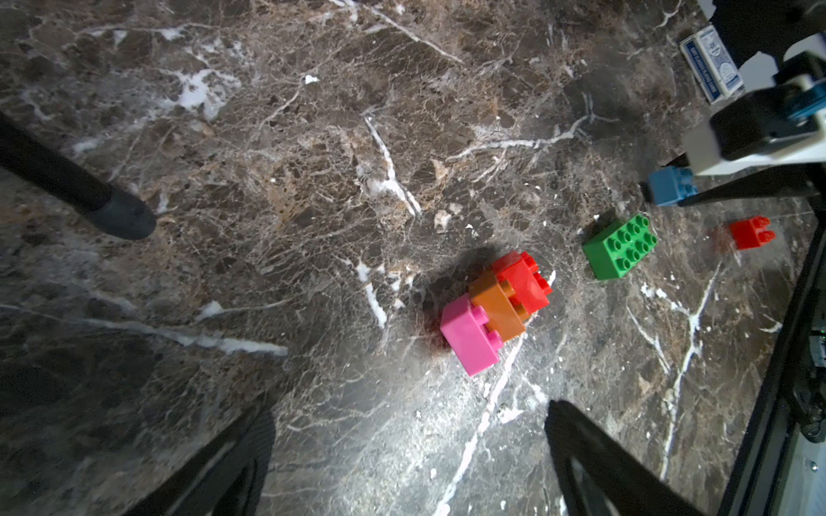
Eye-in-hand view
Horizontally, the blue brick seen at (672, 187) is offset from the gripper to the right.
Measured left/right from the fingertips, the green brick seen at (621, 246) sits 17.6 centimeters right.
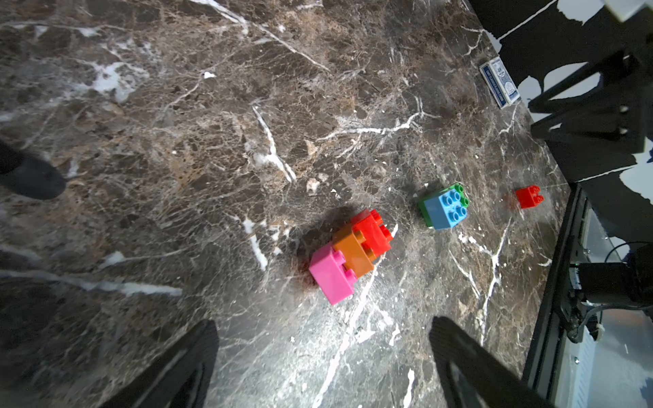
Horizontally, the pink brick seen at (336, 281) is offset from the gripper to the right.
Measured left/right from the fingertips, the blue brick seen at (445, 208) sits 12.9 centimeters right.
